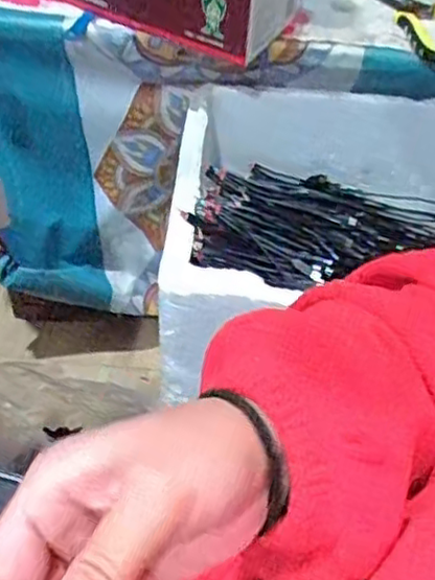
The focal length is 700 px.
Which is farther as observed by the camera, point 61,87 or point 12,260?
point 12,260

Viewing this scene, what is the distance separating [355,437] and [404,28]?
2.118ft

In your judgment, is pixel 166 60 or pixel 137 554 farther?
pixel 166 60

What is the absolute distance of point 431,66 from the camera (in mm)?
772

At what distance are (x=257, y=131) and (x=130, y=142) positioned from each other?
0.160 m

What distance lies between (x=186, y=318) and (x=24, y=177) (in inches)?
15.25

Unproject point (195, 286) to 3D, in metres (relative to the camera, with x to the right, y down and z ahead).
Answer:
(-0.020, -0.002, 0.618)

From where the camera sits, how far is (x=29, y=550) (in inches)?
9.01

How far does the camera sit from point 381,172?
88.0cm

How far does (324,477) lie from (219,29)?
1.814ft

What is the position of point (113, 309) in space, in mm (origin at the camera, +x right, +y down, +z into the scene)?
(-155, 31, 1043)

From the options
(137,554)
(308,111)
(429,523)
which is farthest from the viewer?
(308,111)

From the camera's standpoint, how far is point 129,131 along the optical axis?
87.5 cm

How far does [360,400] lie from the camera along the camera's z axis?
10.25 inches

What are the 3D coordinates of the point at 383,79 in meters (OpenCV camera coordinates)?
(0.180, -0.227, 0.786)

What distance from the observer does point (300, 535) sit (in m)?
0.271

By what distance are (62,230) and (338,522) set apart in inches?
30.26

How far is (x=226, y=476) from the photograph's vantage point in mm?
234

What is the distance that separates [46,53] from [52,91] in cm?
5.2

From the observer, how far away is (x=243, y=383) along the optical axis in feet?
0.892

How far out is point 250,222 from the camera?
665 mm

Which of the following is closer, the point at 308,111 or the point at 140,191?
the point at 308,111

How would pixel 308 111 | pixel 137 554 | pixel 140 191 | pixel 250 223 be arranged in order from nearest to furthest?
1. pixel 137 554
2. pixel 250 223
3. pixel 308 111
4. pixel 140 191
